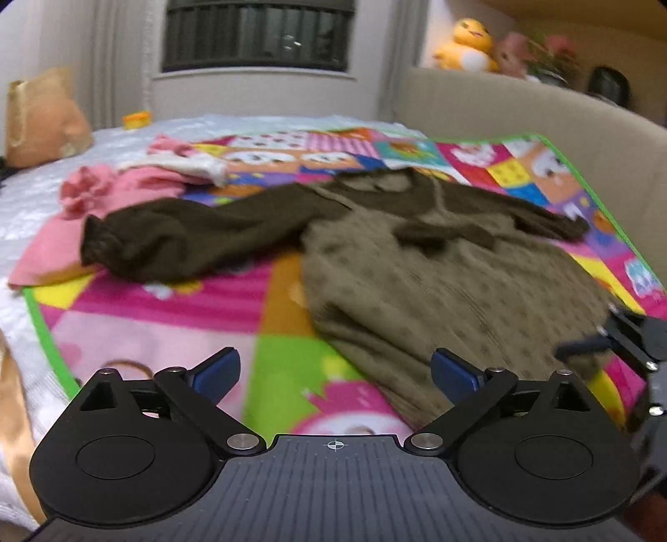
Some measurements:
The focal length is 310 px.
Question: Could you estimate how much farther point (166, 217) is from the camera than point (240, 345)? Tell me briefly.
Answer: The extra depth of point (166, 217) over point (240, 345) is 6.7cm.

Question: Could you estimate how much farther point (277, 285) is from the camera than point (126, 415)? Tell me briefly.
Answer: The extra depth of point (277, 285) over point (126, 415) is 22.0cm.

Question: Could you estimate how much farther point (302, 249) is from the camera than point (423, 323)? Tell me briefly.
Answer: The extra depth of point (302, 249) over point (423, 323) is 10.7cm.

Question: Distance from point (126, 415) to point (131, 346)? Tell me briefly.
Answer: distance from point (131, 346) to point (126, 415) is roughly 17.3cm

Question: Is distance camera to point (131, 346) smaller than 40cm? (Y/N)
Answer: Y

